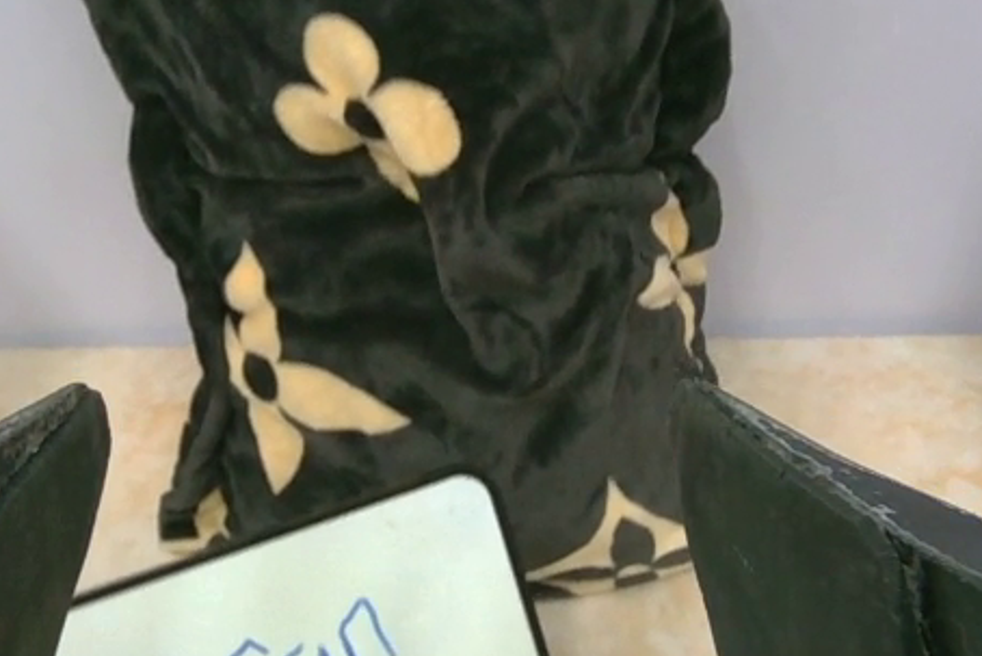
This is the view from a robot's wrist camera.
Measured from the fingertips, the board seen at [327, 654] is 33cm away.
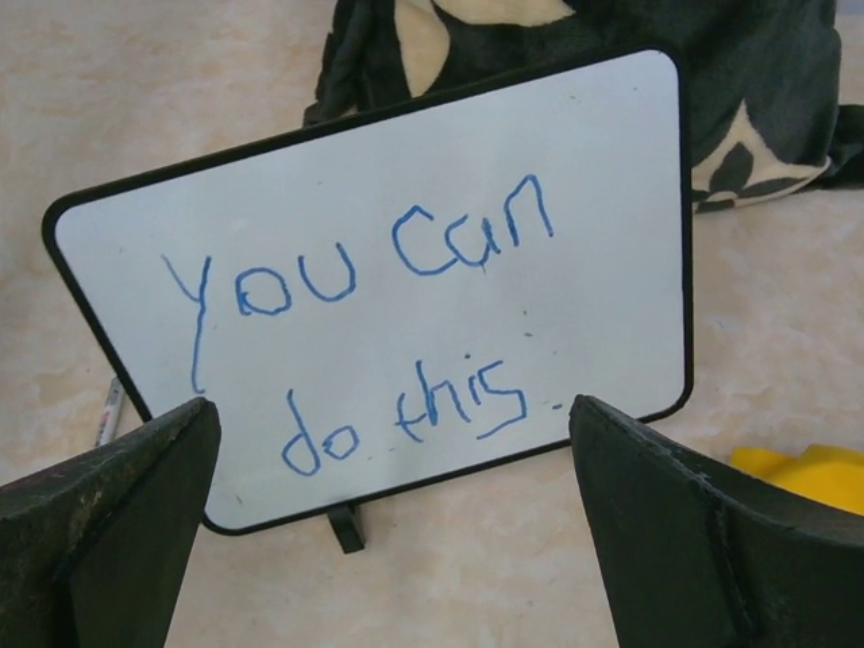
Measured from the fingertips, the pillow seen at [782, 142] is 38cm away.
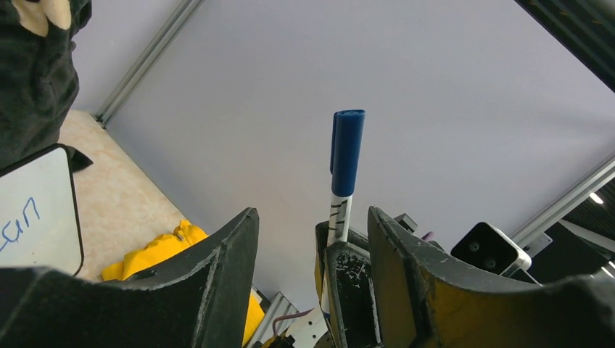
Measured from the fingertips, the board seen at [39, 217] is 40cm away.
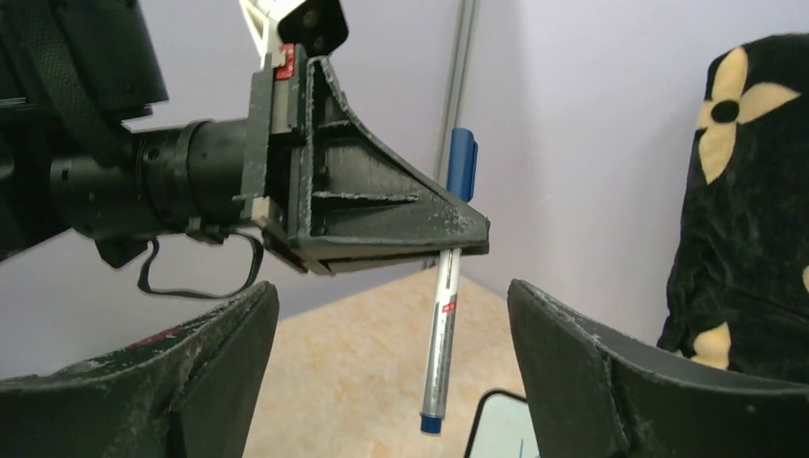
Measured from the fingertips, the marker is 9cm away.
